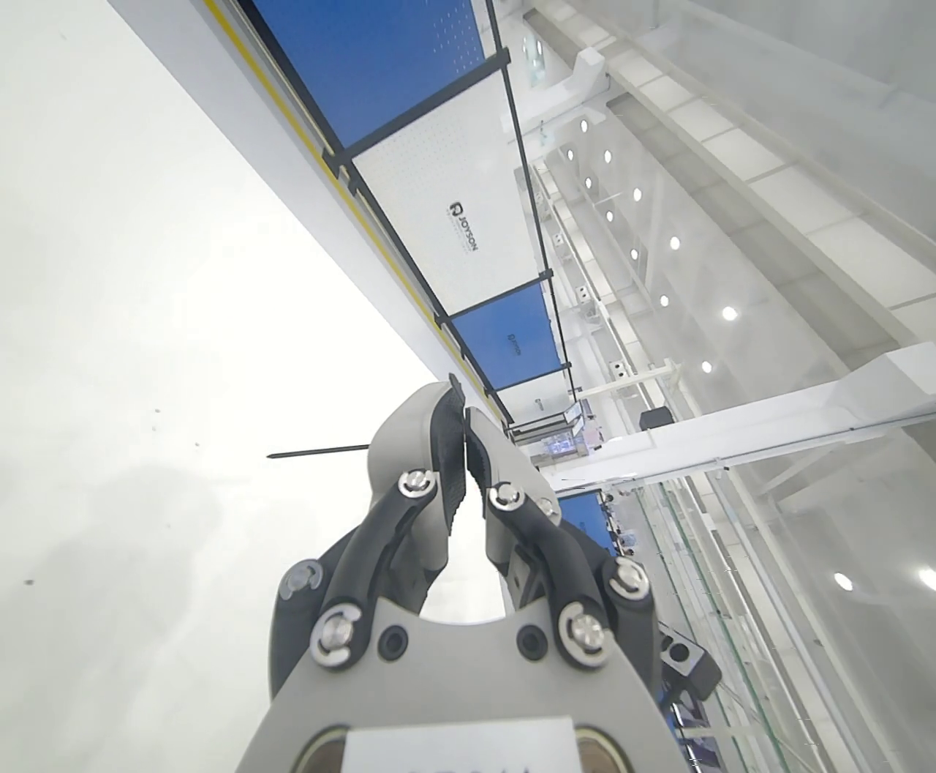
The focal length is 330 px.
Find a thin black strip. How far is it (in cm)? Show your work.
Pixel: (495, 63)
Opposite edges: (337, 164), (509, 54)
Size in pixels = √((509 - 337)² + (164 - 54)²) = 204 px
Physical size ≈ 106.6 cm
Distance = focal length × physical size / size in pixels = 330 × 106.6 / 204 = 172.4 cm
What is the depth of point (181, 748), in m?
0.156
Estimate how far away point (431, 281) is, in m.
2.522
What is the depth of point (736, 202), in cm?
380.4
